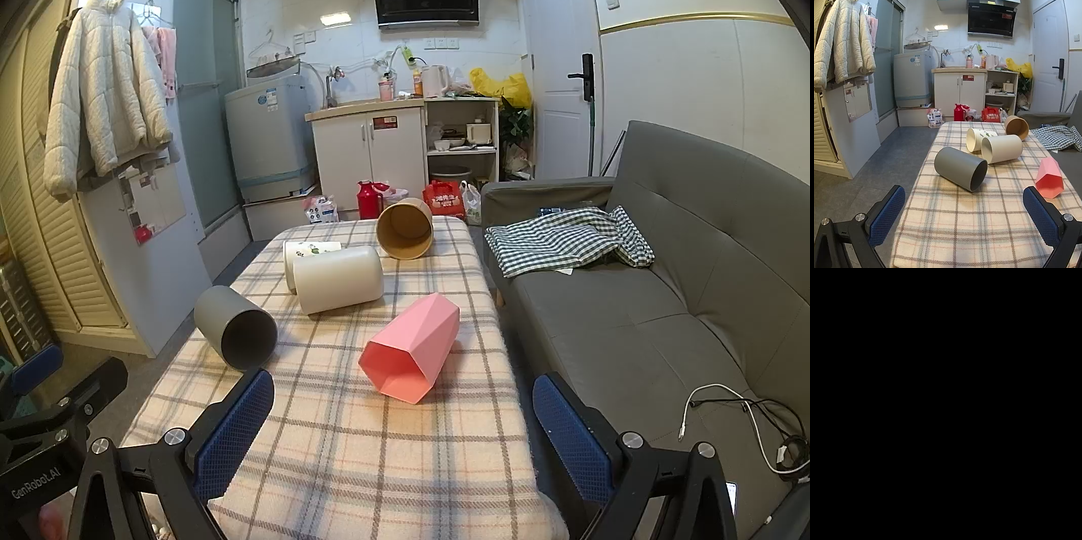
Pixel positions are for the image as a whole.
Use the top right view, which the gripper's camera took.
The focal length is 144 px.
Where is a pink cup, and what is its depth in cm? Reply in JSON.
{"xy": [1050, 180], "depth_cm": 25.3}
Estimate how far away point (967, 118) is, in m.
1.833
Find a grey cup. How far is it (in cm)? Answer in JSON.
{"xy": [960, 168], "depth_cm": 27.7}
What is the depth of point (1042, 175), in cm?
26.3
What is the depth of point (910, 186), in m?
0.988
